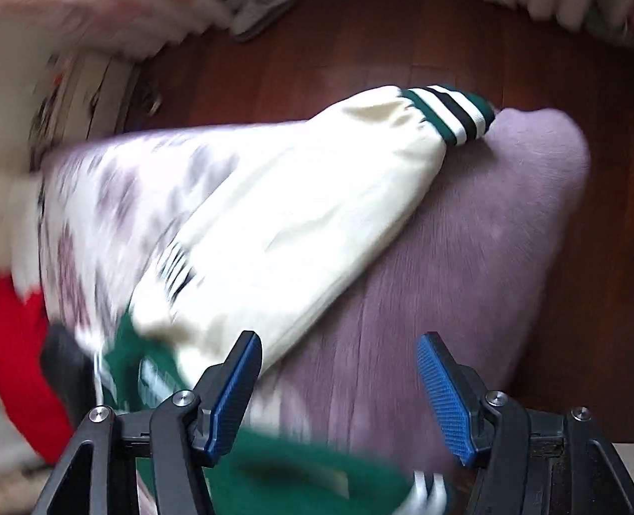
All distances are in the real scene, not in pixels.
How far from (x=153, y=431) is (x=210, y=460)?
1.7cm

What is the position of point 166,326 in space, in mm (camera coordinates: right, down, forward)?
(-171, 77, 314)

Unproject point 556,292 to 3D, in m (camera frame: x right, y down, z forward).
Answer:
(0.474, 0.071, 0.478)

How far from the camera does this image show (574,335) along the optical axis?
454 millimetres

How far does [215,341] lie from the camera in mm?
269

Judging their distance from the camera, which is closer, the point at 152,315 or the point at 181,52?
the point at 152,315

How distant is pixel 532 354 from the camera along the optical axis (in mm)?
503

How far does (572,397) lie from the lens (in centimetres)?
44.6

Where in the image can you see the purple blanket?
[466, 268]

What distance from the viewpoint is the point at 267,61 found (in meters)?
0.828

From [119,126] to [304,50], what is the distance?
99.8cm

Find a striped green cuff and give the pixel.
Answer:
(451, 114)

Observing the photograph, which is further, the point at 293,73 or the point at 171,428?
the point at 293,73

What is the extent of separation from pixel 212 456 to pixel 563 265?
2.148 feet

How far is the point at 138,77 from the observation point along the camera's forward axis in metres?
1.168

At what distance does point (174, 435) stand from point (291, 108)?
2.814 feet

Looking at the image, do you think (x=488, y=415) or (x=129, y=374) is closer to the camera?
(x=488, y=415)

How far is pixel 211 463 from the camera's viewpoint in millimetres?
65

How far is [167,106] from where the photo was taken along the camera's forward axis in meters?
1.084
